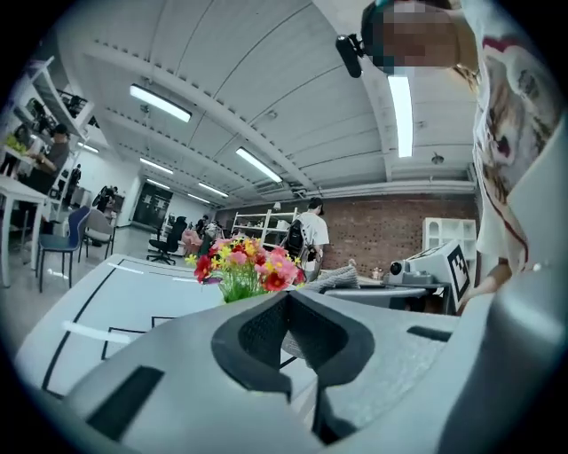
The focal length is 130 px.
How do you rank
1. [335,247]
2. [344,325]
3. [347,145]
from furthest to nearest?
[335,247] → [347,145] → [344,325]

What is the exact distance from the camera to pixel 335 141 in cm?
211.8

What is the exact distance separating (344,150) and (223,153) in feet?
9.695

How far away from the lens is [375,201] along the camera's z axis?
277.2cm

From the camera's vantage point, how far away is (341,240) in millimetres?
3065

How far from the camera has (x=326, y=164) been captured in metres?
2.808

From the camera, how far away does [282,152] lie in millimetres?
2765

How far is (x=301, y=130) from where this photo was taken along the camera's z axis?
2.077 metres

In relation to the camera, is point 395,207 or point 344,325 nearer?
point 344,325

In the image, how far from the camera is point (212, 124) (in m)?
2.152

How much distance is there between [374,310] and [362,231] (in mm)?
3209

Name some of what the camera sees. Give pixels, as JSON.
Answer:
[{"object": "flowers", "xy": [242, 262]}, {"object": "cloth", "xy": [342, 278]}]

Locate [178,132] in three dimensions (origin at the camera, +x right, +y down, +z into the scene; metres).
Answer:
(-2.595, -2.267, 2.354)

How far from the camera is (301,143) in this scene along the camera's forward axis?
2375mm

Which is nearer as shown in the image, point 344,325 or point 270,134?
point 344,325

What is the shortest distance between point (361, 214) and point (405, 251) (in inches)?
49.59

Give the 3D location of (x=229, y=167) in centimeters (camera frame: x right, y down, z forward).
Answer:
(-172.6, -179.9, 376.5)

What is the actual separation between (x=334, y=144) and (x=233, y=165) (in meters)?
2.828
